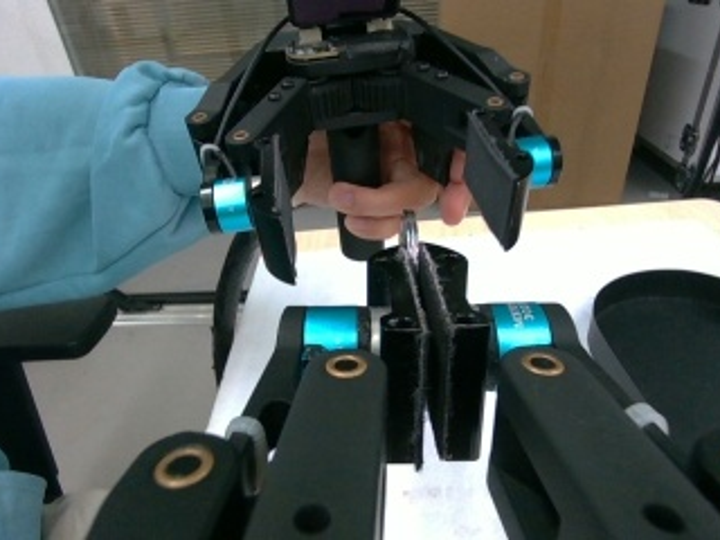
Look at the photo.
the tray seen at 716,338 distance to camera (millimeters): 391
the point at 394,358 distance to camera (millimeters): 82
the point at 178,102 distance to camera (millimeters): 299
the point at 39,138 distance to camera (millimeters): 303
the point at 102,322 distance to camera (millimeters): 515
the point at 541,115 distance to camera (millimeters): 1875
